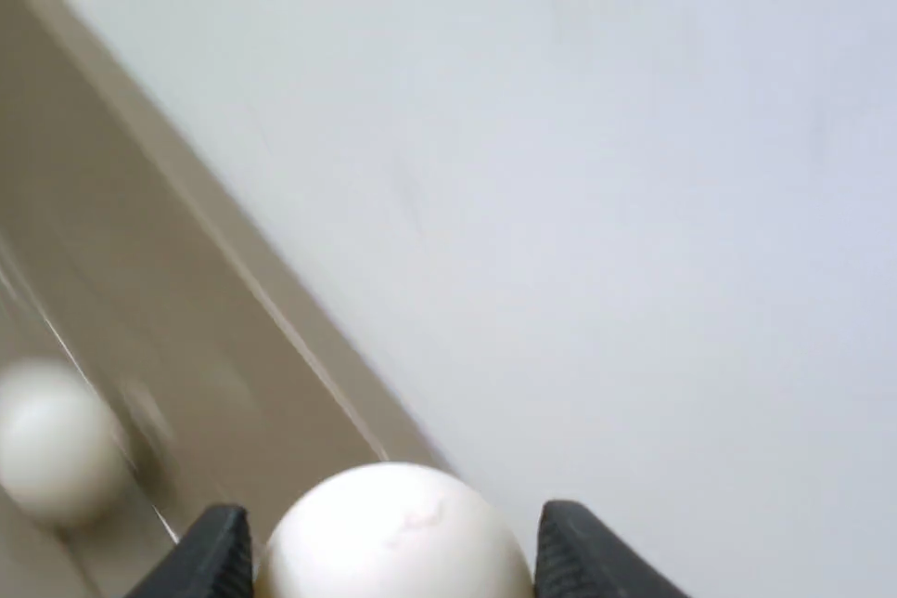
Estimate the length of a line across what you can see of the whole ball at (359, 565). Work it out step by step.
Real span ≈ 3.7 cm
Endpoints: (260, 565), (527, 565)
Span in pixels = 527 - 260 = 267 px
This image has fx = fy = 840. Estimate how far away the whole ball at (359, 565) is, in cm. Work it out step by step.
Distance = focal length × real span / span in pixels = 840 × 3.7 / 267 = 11.6 cm
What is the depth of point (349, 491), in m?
0.116
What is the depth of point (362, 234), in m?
0.243
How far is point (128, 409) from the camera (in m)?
0.312
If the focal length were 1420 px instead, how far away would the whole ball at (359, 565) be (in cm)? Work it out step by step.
Distance = focal length × real span / span in pixels = 1420 × 3.7 / 267 = 19.7 cm
